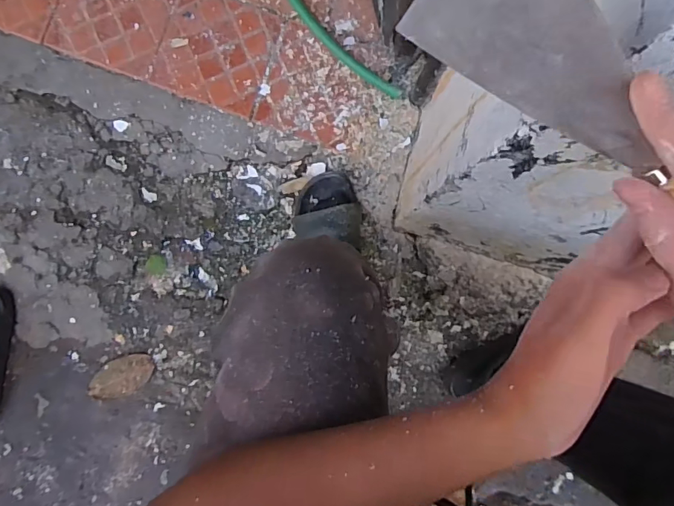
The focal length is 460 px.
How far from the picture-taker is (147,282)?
0.853 meters

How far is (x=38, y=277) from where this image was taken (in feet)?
2.739

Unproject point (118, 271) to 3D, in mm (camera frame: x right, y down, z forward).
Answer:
(-410, 34, 842)

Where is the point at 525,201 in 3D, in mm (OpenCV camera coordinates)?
(188, -53, 466)

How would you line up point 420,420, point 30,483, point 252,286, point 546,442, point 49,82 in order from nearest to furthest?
point 546,442
point 420,420
point 252,286
point 49,82
point 30,483

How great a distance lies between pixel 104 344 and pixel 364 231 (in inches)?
20.90

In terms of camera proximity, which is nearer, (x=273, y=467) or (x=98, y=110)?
(x=273, y=467)

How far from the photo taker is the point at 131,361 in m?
0.854

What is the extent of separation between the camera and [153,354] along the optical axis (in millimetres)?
853

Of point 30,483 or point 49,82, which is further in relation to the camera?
point 30,483

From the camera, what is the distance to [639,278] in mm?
213

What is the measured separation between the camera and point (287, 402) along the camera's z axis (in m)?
0.325

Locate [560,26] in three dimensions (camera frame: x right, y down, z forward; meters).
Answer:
(0.085, -0.087, 0.174)

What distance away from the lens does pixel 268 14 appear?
0.784 metres

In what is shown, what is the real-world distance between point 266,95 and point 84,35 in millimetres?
337

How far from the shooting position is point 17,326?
84.4cm

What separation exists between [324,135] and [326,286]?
1.710 feet

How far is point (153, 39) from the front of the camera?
771 millimetres

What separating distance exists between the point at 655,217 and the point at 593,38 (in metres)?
0.083

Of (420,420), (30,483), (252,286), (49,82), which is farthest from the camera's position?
(30,483)

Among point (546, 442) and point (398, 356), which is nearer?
point (546, 442)

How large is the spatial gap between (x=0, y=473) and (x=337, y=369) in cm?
88.8

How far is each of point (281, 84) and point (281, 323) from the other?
590 mm
